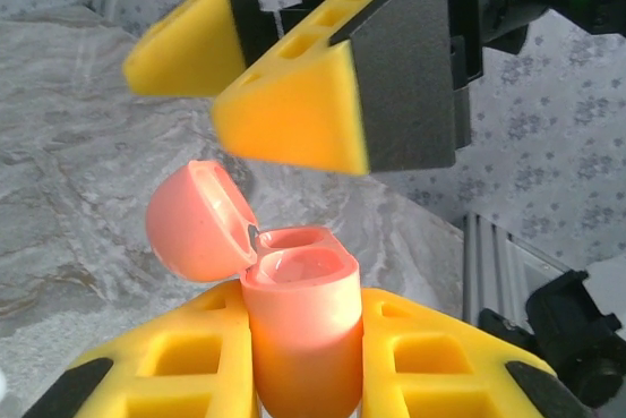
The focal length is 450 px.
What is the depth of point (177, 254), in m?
0.074
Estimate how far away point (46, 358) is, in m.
0.305
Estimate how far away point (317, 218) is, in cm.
55.0
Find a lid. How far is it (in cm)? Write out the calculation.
Pixel: (191, 222)
Edge pixels: (168, 177), (232, 274)
Span in pixels = √((232 − 168)² + (274 − 177)²) = 116 px
Real span ≈ 2.0 cm
Depth = focal length × real span ÷ span in pixels = 450 × 2.0 ÷ 116 = 7.8 cm
